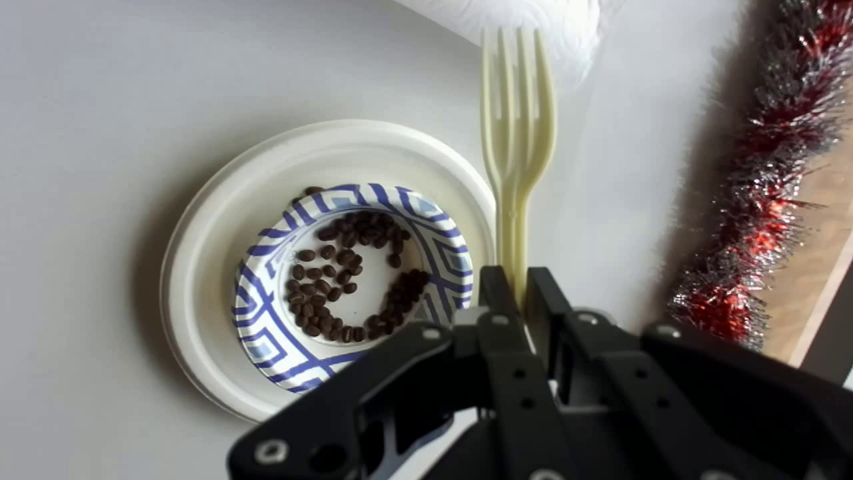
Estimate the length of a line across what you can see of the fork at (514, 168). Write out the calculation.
True span ≈ 2.1 cm
Endpoints: (486, 168), (546, 168)
Apparent span = 546 - 486 = 60 px
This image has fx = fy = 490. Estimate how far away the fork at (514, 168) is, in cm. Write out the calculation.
Depth = focal length · true span / apparent span = 490 · 2.1 / 60 = 17.1 cm
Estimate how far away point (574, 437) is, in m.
0.09
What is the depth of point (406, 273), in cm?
34.4
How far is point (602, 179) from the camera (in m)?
0.38
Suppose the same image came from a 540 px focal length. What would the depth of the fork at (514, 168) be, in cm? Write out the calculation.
Depth = focal length · true span / apparent span = 540 · 2.1 / 60 = 18.9 cm
